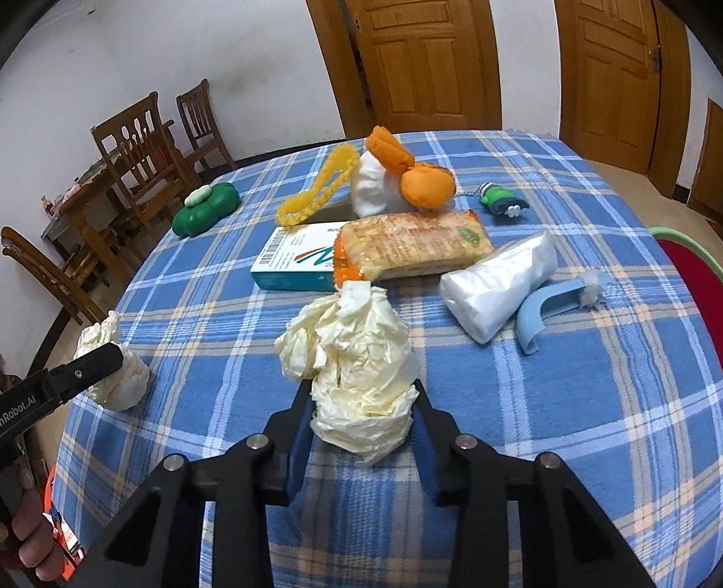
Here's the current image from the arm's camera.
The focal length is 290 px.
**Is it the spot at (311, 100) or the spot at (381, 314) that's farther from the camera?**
The spot at (311, 100) is further away.

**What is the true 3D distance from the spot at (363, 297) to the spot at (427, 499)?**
8.7 centimeters

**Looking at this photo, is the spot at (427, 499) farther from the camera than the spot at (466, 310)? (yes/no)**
No

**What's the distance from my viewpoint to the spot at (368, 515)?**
I'd estimate 9.3 centimeters.

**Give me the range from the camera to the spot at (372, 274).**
14.1 centimeters or so.

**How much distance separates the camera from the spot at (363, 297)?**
That's 10.7 centimeters.

